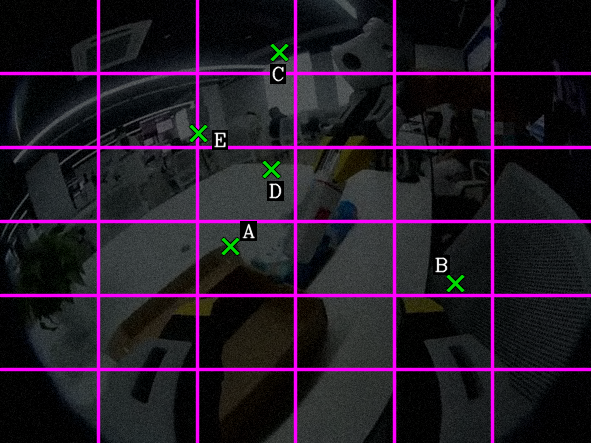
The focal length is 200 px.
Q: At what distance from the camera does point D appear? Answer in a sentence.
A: Looking through the camera, point D is about 1.00 m away.
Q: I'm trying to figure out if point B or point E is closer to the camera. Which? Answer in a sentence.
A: Looking at point B and point E, the camera sits closer to point B.
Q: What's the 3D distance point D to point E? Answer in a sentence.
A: The distance of point D from point E is about 3.38 m.
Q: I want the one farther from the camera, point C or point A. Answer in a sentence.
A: Given point C and point A, the farther one from the lens is point C.
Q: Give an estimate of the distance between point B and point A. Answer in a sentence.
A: The 3D distance between point B and point A comes to 0.39 m.
